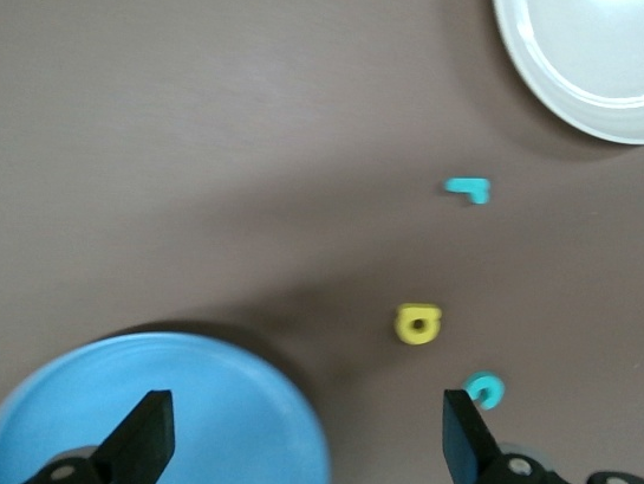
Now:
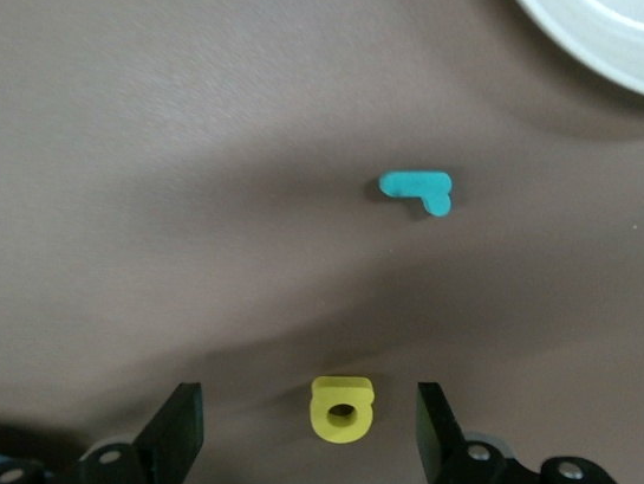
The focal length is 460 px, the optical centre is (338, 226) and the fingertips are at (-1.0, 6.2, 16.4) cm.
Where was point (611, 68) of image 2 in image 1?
[577, 120]
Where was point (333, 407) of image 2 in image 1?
[411, 321]
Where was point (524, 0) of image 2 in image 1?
[525, 76]
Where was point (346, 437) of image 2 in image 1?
[421, 340]
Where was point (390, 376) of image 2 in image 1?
[449, 304]
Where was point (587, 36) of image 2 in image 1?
[564, 101]
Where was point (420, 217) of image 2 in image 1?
[469, 204]
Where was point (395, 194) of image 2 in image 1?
[453, 191]
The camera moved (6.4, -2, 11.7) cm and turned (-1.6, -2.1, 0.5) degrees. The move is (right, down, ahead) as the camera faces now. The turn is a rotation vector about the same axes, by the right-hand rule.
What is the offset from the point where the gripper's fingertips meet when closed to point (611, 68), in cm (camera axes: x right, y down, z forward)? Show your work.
Match in image 1: (577, 120)
Lens distortion: small
With the camera's turn undone = (577, 120) rotated by (1.6, 2.1, -0.5) degrees = (600, 102)
Parallax in y = 102 - 68 = 34 px
Pixels from centre = 102 - 226 = -124 px
Depth = (focal length * move down - pixels from centre * move ahead) / parallax = (460 * (-2) - (-124) * 11.7) / 34 = (-920 - (-1450.8)) / 34 = 530.8 / 34 = 15.6 cm
Right of the camera = (x - centre x) * depth / focal length = (611 - 338) * 15.6 / 460 = 9.3 cm
Down from the camera = (y - centre y) * depth / focal length = (68 - 226) * 15.6 / 460 = -5.4 cm
Offset = (right, down, depth) - fingertips = (9.3, -5.4, 15.6) - (-1.0, 6.2, 16.4) = (10.3, -11.6, -0.8) cm
Between the fingers? no
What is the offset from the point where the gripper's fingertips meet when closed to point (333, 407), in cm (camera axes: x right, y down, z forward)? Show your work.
Match in image 1: (411, 321)
Lens distortion: small
With the camera's turn undone = (411, 321) rotated by (1.6, 2.1, -0.5) degrees = (429, 308)
Parallax in y = 308 - 407 = -99 px
Pixels from centre = 308 - 226 = 82 px
Depth = (focal length * move down - pixels from centre * move ahead) / parallax = (460 * (-2) - 82 * 11.7) / (-99) = (-920 - 959.4) / (-99) = -1879.4 / (-99) = 19.0 cm
Right of the camera = (x - centre x) * depth / focal length = (333 - 338) * 19.0 / 460 = -0.2 cm
Down from the camera = (y - centre y) * depth / focal length = (407 - 226) * 19.0 / 460 = 7.5 cm
Offset = (right, down, depth) - fingertips = (-0.2, 7.5, 19.0) - (-1.0, 6.2, 16.4) = (0.8, 1.3, 2.6) cm
Between the fingers? no
